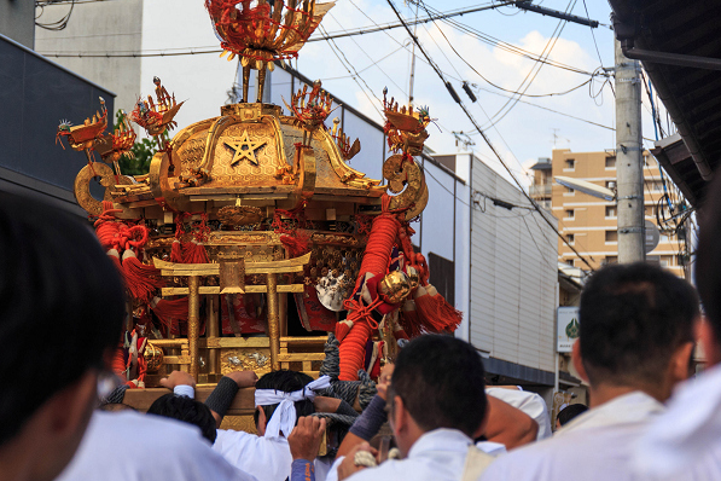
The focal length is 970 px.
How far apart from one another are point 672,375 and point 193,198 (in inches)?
224

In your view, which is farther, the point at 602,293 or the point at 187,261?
the point at 187,261

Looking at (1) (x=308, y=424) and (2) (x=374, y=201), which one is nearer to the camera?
(1) (x=308, y=424)

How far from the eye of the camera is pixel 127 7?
20.3 meters

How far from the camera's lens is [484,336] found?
1101 inches

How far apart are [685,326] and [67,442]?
4.48 feet

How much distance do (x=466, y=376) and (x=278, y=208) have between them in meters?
4.95

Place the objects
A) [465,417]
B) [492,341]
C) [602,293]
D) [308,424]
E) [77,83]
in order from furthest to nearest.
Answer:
[492,341] > [77,83] > [308,424] > [465,417] > [602,293]

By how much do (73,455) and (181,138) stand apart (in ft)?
22.2

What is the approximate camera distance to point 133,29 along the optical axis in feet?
66.5

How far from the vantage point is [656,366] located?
2105mm

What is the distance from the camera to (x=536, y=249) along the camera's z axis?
34079mm

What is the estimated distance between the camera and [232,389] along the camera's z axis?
19.5 ft

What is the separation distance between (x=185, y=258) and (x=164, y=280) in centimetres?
30

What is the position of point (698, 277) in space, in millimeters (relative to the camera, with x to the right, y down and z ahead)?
(384, 42, 1114)

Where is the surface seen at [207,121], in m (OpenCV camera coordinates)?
(-1.28, -0.99, 8.10)

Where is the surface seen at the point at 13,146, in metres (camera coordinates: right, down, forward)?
(-4.36, -1.18, 12.21)

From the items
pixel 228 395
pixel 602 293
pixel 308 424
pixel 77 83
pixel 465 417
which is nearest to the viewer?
pixel 602 293

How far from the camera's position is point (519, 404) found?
395cm

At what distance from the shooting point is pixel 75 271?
1.26 meters

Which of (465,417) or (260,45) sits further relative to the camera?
(260,45)

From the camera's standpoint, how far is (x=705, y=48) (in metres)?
7.39

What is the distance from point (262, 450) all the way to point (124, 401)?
179 centimetres
